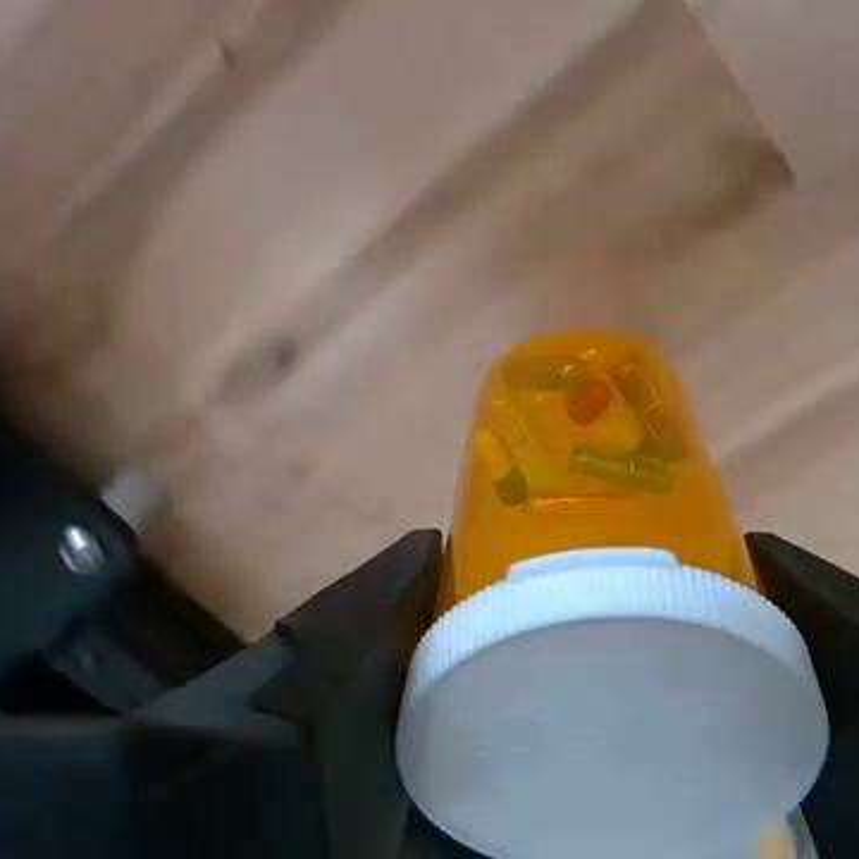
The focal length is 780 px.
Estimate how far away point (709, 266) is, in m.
0.159
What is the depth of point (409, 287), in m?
0.165
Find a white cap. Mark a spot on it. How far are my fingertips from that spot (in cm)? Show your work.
Where the fingertips would meet: at (606, 570), depth ≈ 11.0 cm
White cap: at (612, 726), depth ≈ 7.9 cm
Ahead = object depth - fingertip depth = 7.9 - 11.0 = -3.1 cm
Right of the fingertips ≈ -0.2 cm
Down from the fingertips ≈ 1.1 cm
Total distance = √(ahead² + right² + down²) = √((-3.1)² + (-0.2)² + 1.1²) = 3.3 cm
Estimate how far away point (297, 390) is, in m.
0.178
